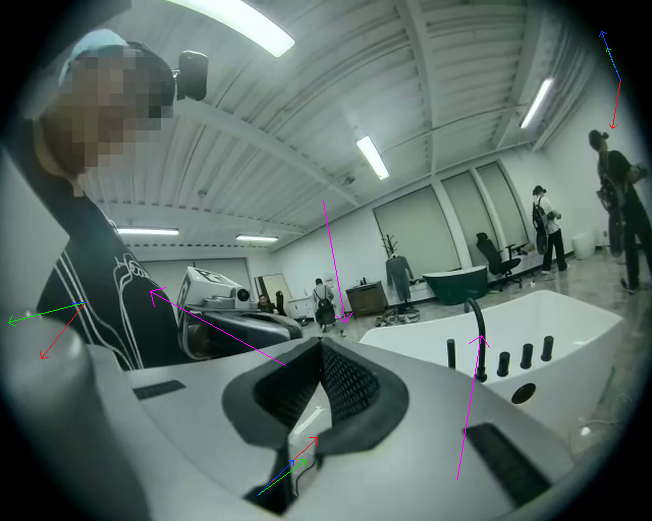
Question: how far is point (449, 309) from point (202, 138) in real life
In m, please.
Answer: 4.18

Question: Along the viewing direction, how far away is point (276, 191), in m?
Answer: 2.54

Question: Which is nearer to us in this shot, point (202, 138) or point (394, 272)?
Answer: point (202, 138)

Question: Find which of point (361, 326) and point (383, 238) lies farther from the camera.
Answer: point (383, 238)

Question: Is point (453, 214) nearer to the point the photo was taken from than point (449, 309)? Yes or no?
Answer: No

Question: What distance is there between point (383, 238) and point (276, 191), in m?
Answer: 2.52

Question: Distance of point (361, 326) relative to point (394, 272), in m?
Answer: 1.32

